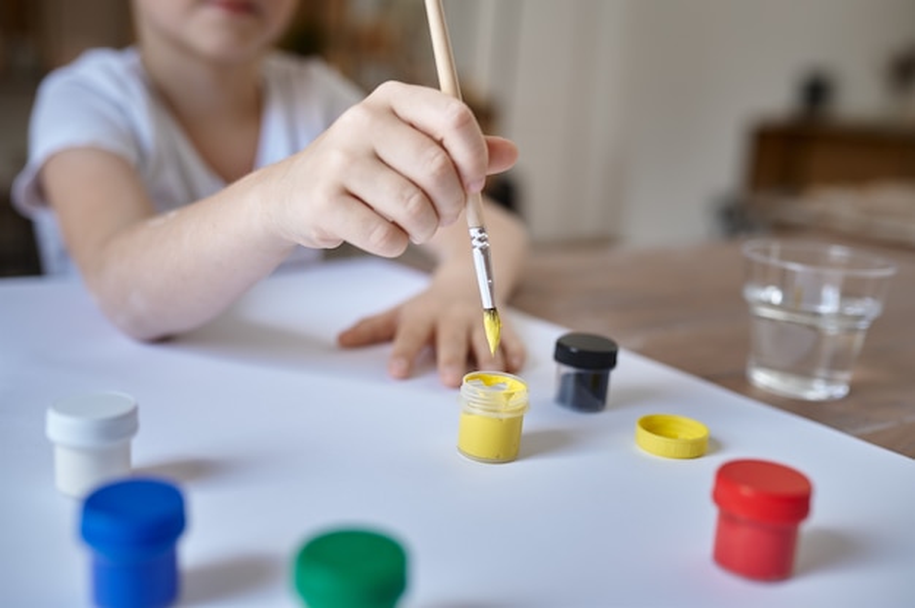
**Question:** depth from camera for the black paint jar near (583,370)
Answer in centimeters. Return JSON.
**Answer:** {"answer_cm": 62.7}

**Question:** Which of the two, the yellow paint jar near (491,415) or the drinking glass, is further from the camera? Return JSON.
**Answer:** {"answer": "drinking glass"}

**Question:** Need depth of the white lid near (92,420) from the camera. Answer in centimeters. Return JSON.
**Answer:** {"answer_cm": 50.6}

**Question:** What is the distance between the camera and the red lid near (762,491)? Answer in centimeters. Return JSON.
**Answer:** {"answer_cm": 48.4}

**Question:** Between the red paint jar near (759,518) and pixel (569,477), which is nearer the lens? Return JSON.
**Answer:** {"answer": "red paint jar near (759,518)"}

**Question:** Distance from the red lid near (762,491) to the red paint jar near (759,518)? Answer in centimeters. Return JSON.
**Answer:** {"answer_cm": 0.9}

